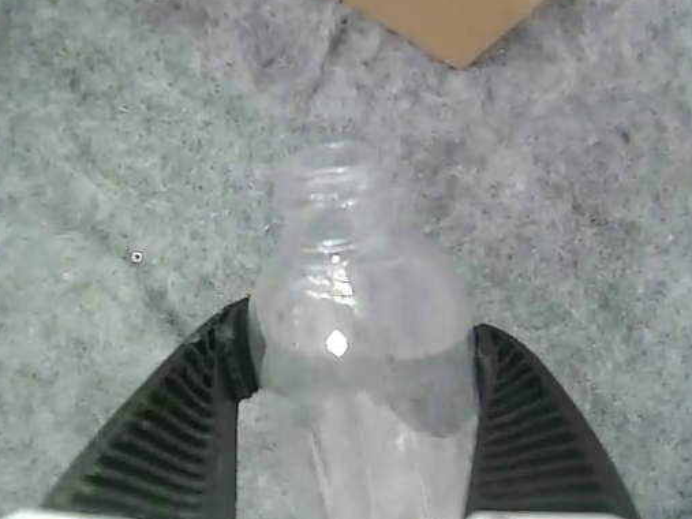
- true distance the point at 455,152 to the point at 548,406: 9 cm
- Distance (the point at 33,342, the point at 541,459): 13 cm
- measured distance the point at 116,344 to the point at 650,355: 15 cm
